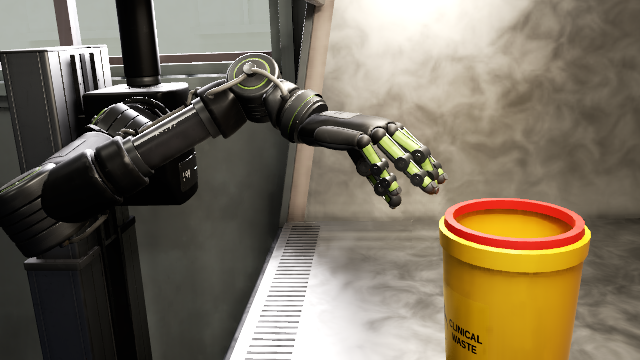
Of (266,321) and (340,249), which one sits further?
(340,249)

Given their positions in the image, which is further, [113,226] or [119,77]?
[119,77]

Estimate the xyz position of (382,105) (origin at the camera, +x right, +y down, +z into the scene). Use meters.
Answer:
(0.127, -0.152, 1.143)

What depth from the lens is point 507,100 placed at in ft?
3.68

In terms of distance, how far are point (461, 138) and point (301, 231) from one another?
1.245 feet

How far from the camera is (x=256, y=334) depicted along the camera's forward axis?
774 mm

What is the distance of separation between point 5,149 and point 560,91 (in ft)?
4.44

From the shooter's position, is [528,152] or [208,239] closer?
[528,152]

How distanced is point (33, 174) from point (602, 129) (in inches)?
40.06

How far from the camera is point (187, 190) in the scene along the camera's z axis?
3.483 feet

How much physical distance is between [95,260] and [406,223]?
0.62 m

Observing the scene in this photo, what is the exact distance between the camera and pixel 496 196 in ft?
3.85

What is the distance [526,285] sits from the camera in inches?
20.28

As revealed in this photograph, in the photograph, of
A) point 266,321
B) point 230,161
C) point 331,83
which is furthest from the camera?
point 230,161

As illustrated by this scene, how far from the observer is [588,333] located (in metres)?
0.75

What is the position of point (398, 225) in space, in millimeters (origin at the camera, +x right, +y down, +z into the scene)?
(164, 95, 1175)

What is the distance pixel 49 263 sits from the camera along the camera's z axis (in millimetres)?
1010

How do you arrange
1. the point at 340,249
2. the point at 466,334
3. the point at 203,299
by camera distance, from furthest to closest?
the point at 203,299 → the point at 340,249 → the point at 466,334

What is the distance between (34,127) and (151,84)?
20.9 cm

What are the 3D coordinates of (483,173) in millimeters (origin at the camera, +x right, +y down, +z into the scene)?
(339, -13, 1164)

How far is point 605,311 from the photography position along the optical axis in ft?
2.62

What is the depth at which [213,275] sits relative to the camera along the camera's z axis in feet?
5.00

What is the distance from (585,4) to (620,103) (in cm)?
20.7
